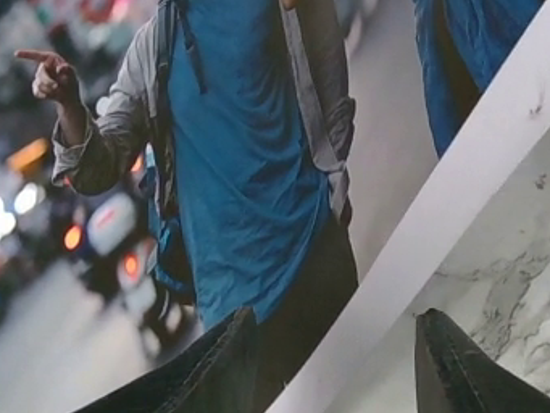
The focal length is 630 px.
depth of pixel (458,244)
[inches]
10.5 in or so.
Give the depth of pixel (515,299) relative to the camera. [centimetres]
About 25.8 cm from the camera.
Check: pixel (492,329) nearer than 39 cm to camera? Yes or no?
Yes.
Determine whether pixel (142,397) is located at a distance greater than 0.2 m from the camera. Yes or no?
No.
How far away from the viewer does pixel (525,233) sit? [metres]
Roughly 0.261 m from the viewpoint.
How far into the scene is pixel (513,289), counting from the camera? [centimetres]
Roughly 25.8 cm from the viewpoint.
